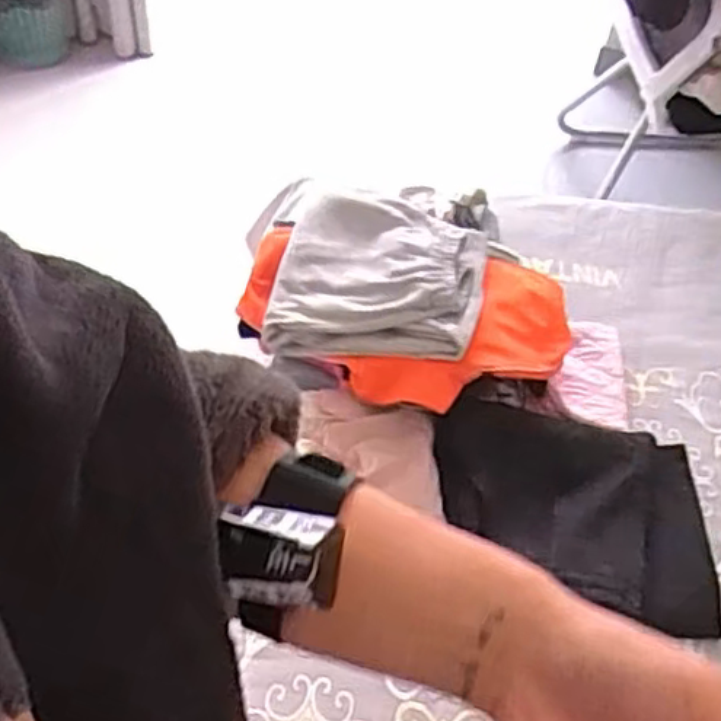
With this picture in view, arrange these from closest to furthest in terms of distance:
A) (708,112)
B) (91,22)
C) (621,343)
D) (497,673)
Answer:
(497,673), (621,343), (708,112), (91,22)

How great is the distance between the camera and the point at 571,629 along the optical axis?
34.8 cm

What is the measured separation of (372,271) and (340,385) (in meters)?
0.15

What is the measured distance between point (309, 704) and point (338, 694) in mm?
31

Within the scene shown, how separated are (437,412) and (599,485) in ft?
0.70

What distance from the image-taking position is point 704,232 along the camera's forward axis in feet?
4.79

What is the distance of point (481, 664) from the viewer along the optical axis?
36.2cm

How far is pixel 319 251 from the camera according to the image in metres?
1.17

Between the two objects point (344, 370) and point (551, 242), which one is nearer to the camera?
point (344, 370)

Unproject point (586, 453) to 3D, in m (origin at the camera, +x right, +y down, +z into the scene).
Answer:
(0.279, 0.113, 1.149)

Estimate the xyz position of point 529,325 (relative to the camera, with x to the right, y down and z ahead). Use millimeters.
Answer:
(215, -46, 1170)

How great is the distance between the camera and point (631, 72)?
81.78 inches

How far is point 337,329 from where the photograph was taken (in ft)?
3.65

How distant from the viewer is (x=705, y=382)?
1284 millimetres

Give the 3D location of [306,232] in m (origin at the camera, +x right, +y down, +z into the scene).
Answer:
(-0.068, -0.165, 1.172)

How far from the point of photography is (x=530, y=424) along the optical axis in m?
1.17

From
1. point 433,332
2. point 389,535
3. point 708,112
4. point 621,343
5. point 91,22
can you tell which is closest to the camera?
point 389,535

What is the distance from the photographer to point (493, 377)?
3.822 ft

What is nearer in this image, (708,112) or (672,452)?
(672,452)

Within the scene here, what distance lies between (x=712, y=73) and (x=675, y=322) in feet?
2.10

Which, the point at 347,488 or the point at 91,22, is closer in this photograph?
the point at 347,488

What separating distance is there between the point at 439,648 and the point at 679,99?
1.67 meters

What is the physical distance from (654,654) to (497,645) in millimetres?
59
